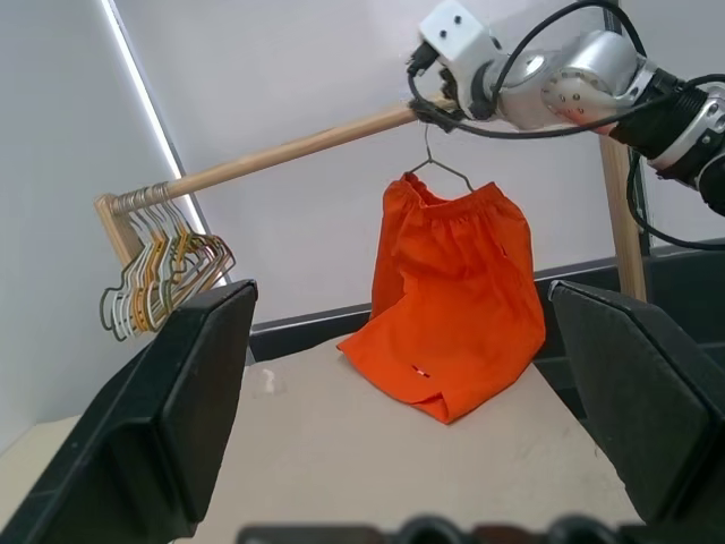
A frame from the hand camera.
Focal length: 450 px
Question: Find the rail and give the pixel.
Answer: (293, 154)

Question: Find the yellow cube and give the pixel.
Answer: I don't see any yellow cube in this image.

